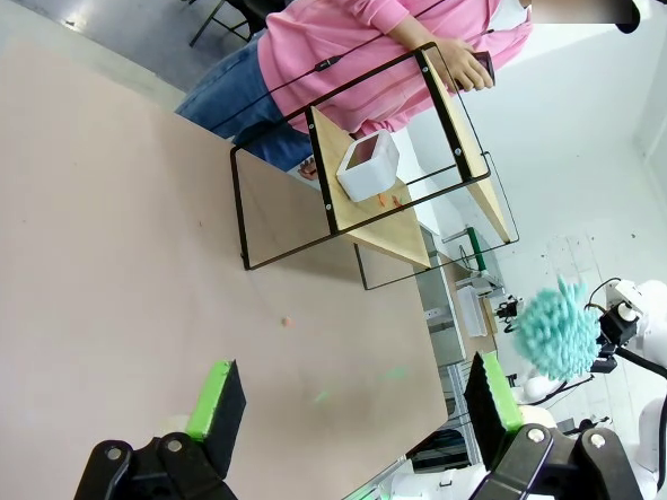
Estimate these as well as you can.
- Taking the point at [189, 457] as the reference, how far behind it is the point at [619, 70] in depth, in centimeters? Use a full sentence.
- Behind the point at [189, 457], at a greater camera distance, sits the point at [619, 70], by 228.1 centimetres.
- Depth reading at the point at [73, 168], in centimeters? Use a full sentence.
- The z-distance from the camera to the point at [73, 168] is 35.8 centimetres.
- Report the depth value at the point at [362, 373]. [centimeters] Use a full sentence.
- The estimated depth of the point at [362, 373] from the camera is 76.2 centimetres.
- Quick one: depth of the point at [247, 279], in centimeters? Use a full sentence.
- By my estimate, the point at [247, 279] is 56.1 centimetres from the camera.
